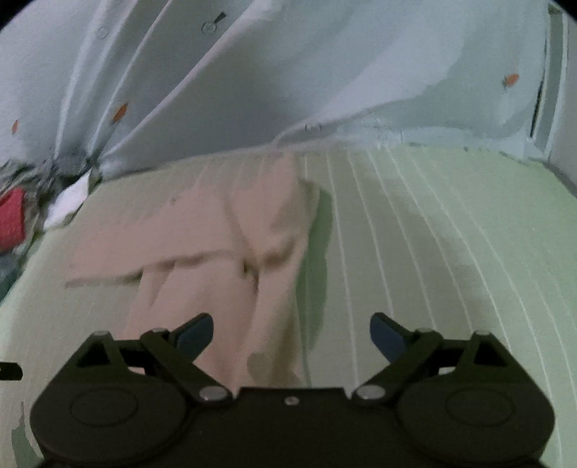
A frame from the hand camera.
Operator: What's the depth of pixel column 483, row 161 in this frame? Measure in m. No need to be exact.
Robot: About 0.40 m
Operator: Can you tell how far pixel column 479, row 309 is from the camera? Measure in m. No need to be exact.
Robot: About 0.20 m
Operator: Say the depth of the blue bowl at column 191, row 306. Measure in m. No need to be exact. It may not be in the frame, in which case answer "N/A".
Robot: N/A
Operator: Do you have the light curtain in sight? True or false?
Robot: True
